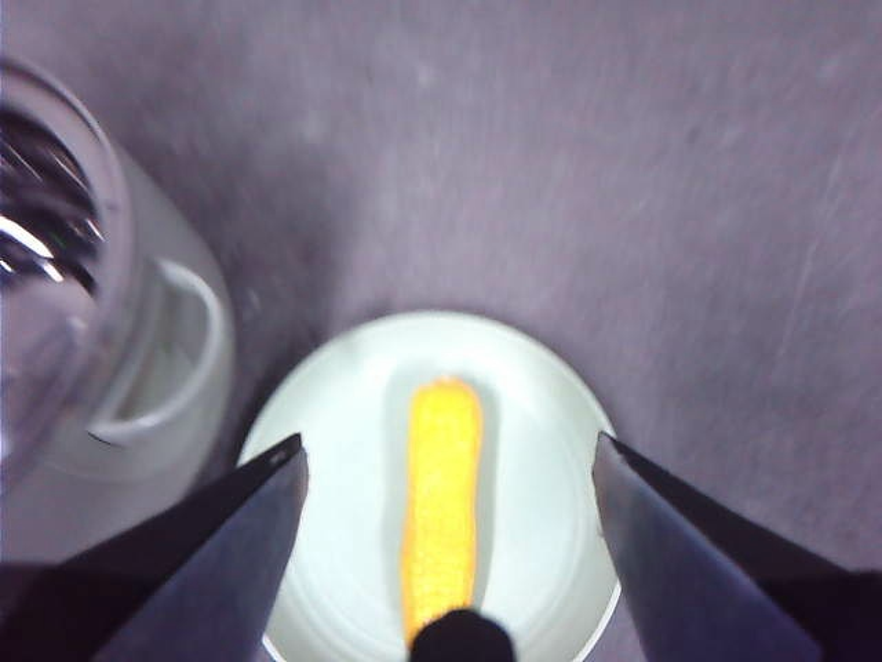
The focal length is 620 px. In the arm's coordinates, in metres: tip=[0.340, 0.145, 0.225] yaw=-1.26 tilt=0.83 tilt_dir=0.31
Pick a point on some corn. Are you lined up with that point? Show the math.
Corn: at (438, 552)
Where the gripper would land, going straight down: (447, 550)
Offset right in the image ≈ -0.003 m
Offset up in the image ≈ -0.001 m
Image right, in the arm's axes = (cos(yaw), sin(yaw)) = (cos(-1.26), sin(-1.26)) = (0.306, -0.952)
Image up, in the arm's axes = (-sin(yaw), cos(yaw)) = (0.952, 0.306)
Move = offset right × image right + offset up × image up = -0.003 × (0.306, -0.952) + (-0.001) × (0.952, 0.306) = (-0.002, 0.003) m
Goal = tip + move = (0.340, 0.145) + (-0.002, 0.003) = (0.338, 0.148) m
Distance to move = √((-0.002)² + 0.003²) = 0.004 m
Lined up (within 0.02 m)? 0.004 < 0.02, so yes
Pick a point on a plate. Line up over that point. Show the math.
Plate: at (546, 585)
Where the gripper would land, going straight down: (447, 550)
Offset right in the image ≈ 0.051 m
Offset up in the image ≈ -0.012 m
Image right, in the arm's axes = (cos(yaw), sin(yaw)) = (cos(-1.26), sin(-1.26)) = (0.306, -0.952)
Image up, in the arm's axes = (-sin(yaw), cos(yaw)) = (0.952, 0.306)
Move = offset right × image right + offset up × image up = 0.051 × (0.306, -0.952) + (-0.012) × (0.952, 0.306) = (0.004, -0.052) m
Goal = tip + move = (0.340, 0.145) + (0.004, -0.052) = (0.344, 0.093) m
Distance to move = √(0.004² + (-0.052)²) = 0.052 m
Lined up already (within 0.02 m)? 0.052 ≥ 0.02, so no
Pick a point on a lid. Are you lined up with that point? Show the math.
Lid: at (65, 237)
Where the gripper would land, going straight down: (447, 550)
Offset right in the image ≈ -0.216 m
Offset up in the image ≈ 0.163 m
Image right, in the arm's axes = (cos(yaw), sin(yaw)) = (cos(-1.26), sin(-1.26)) = (0.306, -0.952)
Image up, in the arm's axes = (-sin(yaw), cos(yaw)) = (0.952, 0.306)
Move = offset right × image right + offset up × image up = -0.216 × (0.306, -0.952) + 0.163 × (0.952, 0.306) = (0.089, 0.256) m
Goal = tip + move = (0.340, 0.145) + (0.089, 0.256) = (0.429, 0.401) m
Distance to move = √(0.089² + 0.256²) = 0.271 m
Lined up (within 0.02 m)? 0.271 ≥ 0.02, so no
